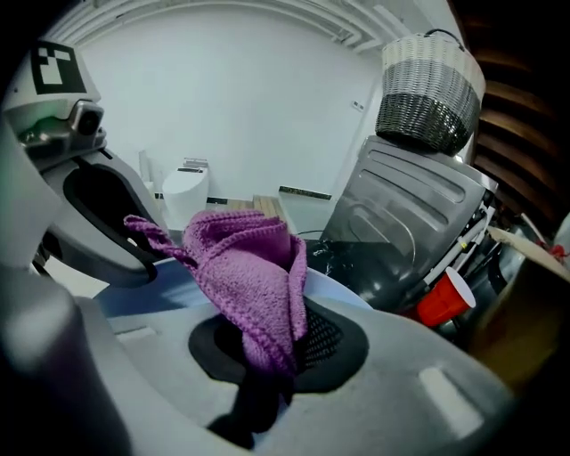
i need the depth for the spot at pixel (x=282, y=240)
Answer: Looks like 0.10 meters.
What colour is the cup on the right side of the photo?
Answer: red
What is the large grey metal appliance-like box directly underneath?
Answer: a woven basket
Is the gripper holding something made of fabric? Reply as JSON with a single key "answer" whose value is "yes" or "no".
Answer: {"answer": "yes"}
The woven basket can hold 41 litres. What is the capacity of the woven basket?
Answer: 41 litres
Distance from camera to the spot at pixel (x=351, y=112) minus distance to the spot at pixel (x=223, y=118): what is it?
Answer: 0.19 meters behind.
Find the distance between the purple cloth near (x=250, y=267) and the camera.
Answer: Depth: 0.07 meters.
